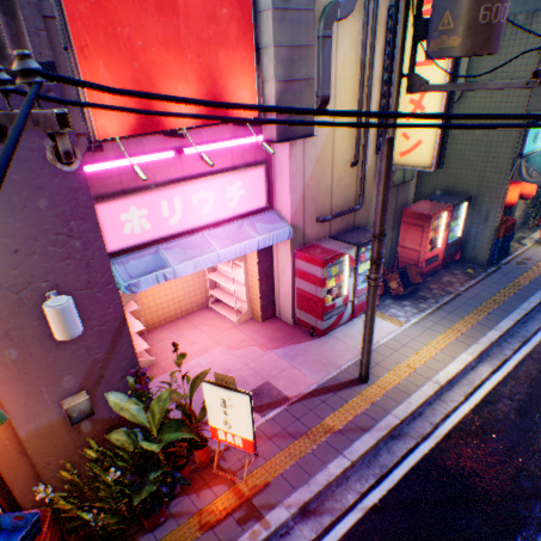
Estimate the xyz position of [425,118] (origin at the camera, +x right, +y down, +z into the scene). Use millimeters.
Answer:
(980, -945, 2625)

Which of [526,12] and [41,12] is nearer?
[41,12]

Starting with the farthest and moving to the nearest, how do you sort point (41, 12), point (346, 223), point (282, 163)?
point (346, 223)
point (282, 163)
point (41, 12)

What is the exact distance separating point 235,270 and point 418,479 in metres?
5.92

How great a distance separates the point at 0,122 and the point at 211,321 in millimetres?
7748

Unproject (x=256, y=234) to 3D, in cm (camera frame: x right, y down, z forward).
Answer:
(-33, -71, 826)

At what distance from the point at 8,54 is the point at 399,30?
452 centimetres

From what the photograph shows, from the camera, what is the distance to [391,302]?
1088cm

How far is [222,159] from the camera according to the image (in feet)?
25.8

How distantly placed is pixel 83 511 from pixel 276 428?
3.48 metres

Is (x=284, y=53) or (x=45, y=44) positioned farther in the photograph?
(x=284, y=53)

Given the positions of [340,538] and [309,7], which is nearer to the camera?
[340,538]

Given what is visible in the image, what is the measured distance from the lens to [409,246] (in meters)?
11.9

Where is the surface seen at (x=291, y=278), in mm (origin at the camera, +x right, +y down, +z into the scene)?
(502, 262, 9467)

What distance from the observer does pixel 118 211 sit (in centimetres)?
662

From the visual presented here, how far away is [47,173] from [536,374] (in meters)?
9.57

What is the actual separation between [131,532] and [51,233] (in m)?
4.37

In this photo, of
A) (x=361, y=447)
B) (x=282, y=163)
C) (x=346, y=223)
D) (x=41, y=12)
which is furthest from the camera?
(x=346, y=223)

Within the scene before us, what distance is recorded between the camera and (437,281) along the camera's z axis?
11.9 meters

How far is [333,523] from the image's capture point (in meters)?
5.39

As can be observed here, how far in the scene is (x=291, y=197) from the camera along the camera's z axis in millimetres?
8678

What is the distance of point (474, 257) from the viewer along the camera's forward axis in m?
12.9

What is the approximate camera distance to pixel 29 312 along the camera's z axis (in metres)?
4.00
